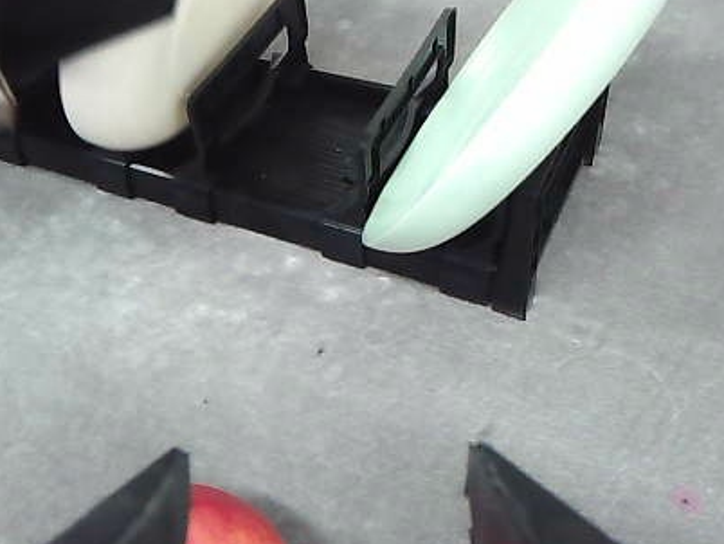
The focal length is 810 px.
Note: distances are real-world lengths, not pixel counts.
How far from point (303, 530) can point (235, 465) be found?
41 mm

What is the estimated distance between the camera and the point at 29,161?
46.4 cm

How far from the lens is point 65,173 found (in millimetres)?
457

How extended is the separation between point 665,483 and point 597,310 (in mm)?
82

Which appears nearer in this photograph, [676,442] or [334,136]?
[676,442]

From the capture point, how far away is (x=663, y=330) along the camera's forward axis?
35.7 cm

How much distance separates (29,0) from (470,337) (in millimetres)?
224

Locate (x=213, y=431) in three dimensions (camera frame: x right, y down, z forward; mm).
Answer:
(-64, 68, 345)

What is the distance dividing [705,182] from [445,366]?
0.17m

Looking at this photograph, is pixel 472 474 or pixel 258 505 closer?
pixel 472 474

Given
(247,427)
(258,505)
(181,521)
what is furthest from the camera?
(247,427)

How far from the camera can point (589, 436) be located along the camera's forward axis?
1.078 ft

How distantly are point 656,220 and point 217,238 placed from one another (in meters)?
0.22

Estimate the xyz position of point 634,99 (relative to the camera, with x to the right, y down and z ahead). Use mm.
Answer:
(147, -93, 451)

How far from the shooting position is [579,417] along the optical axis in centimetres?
33.4

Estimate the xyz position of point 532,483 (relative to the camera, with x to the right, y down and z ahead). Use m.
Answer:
(0.023, 0.029, 0.112)

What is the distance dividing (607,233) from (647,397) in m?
0.09

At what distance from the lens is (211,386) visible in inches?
14.14

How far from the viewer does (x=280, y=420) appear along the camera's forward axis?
34.6 centimetres

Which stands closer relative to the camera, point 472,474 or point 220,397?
point 472,474

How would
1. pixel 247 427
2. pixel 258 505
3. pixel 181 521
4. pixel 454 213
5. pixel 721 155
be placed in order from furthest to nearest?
1. pixel 721 155
2. pixel 247 427
3. pixel 258 505
4. pixel 454 213
5. pixel 181 521

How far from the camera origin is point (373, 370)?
14.07 inches

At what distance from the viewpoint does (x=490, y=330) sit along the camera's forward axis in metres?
0.36
